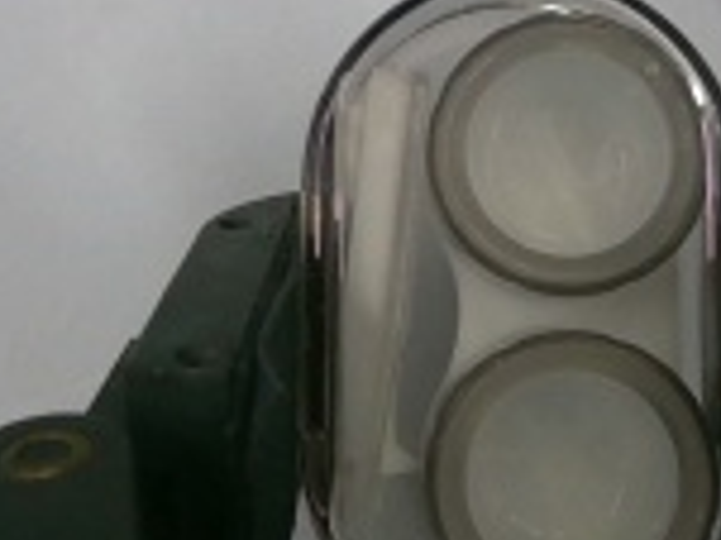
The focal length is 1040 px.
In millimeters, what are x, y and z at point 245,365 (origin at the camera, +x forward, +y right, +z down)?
(70, -7, 6)

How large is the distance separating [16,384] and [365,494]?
0.076m

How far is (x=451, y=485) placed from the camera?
0.079 metres

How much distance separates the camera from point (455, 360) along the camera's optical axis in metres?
0.082

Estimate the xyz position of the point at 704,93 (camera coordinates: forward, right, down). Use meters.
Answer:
(0.081, 0.027, -0.014)

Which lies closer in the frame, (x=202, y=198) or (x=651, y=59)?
(x=651, y=59)

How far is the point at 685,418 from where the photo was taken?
78mm

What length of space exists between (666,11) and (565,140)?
0.068 meters

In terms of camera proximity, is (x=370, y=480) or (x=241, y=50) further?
(x=241, y=50)

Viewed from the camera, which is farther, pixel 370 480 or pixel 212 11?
pixel 212 11

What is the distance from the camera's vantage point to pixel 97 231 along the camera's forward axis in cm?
14.5

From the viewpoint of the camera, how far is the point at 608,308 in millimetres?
82

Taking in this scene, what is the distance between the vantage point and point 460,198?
82mm

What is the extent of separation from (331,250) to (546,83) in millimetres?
22

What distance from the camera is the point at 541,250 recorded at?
81mm

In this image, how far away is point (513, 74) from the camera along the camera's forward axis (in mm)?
83

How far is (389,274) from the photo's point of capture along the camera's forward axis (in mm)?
83

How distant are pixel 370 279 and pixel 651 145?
25mm

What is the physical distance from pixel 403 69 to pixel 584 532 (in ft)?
0.130

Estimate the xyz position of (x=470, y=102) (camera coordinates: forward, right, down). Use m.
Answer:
(0.083, 0.009, -0.014)
